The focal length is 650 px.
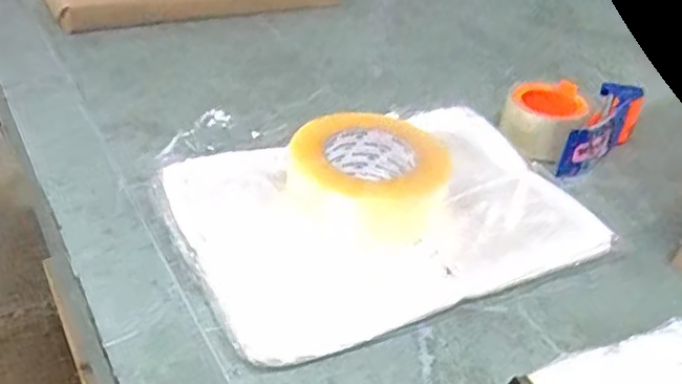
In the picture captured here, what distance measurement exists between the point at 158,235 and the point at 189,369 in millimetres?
140

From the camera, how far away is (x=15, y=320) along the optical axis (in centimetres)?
153.5

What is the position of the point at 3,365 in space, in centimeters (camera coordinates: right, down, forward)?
(-78.0, 40.2, 150.8)

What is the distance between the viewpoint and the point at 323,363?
446mm

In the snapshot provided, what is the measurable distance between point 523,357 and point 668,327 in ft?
0.37

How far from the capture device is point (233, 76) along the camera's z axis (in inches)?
31.64

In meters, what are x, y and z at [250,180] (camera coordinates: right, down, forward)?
(-0.080, -0.010, 0.575)

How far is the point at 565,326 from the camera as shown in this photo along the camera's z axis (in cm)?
50.8

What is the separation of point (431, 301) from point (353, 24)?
59.2cm

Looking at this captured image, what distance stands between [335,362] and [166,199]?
22.0cm

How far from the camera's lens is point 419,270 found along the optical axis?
514 millimetres

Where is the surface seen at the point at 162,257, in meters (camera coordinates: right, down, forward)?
(-0.141, 0.052, 0.515)

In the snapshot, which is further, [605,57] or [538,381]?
[605,57]

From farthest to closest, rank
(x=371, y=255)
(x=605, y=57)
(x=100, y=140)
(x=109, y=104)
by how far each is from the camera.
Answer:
1. (x=605, y=57)
2. (x=109, y=104)
3. (x=100, y=140)
4. (x=371, y=255)

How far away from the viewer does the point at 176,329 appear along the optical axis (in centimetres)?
46.1

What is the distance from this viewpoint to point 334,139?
570 mm

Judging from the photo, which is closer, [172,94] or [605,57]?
[172,94]

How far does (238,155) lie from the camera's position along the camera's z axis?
0.59 m

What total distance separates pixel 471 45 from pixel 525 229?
486 mm

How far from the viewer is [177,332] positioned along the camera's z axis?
45.9 cm

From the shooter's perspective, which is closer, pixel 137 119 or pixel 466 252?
pixel 466 252

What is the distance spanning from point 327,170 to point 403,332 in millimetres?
161

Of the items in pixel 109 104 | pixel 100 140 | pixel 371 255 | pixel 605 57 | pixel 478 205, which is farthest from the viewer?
pixel 605 57
